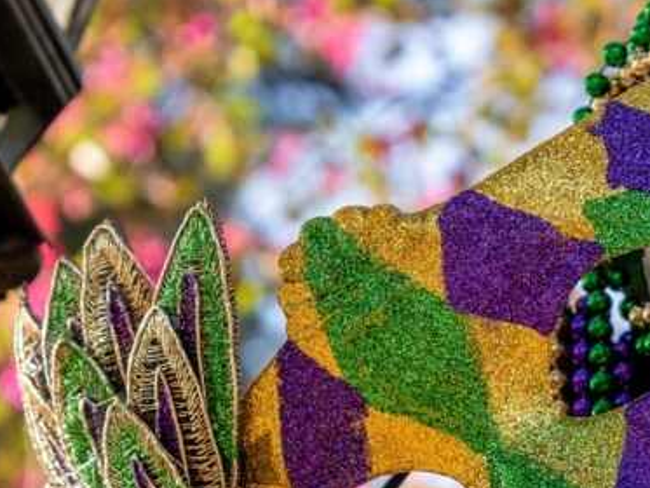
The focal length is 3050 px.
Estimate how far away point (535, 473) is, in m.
0.90
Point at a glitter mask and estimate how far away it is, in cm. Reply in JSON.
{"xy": [429, 405], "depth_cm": 90.7}
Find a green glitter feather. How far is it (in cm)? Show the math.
Location: (213, 321)
Endpoints: (192, 210), (234, 478)
Span in the image = sqrt((234 - 192)^2 + (478 - 210)^2) = 271 px
Real span ≈ 8.2 cm
Depth = focal length * real span / span in the image = 3050 * 8.2 / 271 = 92.3 cm
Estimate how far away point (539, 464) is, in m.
0.90
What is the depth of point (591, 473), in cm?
89.8
